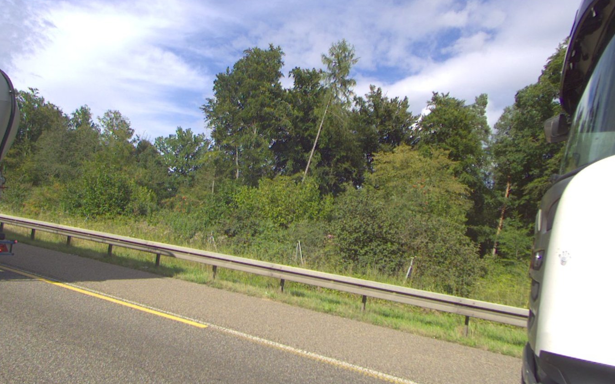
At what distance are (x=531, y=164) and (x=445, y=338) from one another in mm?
56859

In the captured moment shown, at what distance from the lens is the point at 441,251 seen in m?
16.0

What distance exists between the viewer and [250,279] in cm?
1249

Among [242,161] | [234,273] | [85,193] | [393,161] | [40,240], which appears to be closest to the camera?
[234,273]

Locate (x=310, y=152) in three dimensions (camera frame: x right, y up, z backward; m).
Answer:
(0.28, 5.07, -60.90)

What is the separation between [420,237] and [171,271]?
9001 millimetres

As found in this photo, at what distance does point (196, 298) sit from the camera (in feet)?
27.8

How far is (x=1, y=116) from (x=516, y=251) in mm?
51539

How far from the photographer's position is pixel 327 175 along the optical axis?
66680 mm

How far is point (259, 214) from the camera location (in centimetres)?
2233

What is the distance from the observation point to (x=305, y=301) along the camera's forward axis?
9611mm

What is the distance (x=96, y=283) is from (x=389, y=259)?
10.7m

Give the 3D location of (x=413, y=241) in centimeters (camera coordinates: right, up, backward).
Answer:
(376, -172, -1647)

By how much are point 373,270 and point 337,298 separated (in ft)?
15.6

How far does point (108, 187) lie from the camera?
2452 centimetres

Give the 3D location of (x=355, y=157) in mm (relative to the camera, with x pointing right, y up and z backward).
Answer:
(6476, 4563, -63761)

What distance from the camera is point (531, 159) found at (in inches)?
2243

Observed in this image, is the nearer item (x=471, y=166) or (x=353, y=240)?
(x=353, y=240)

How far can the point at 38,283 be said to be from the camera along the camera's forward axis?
7511 mm

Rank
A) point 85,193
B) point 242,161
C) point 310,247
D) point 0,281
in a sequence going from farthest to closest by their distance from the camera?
1. point 242,161
2. point 85,193
3. point 310,247
4. point 0,281

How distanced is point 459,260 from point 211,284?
9.08 m

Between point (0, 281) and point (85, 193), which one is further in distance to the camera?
point (85, 193)

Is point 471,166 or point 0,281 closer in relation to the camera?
point 0,281
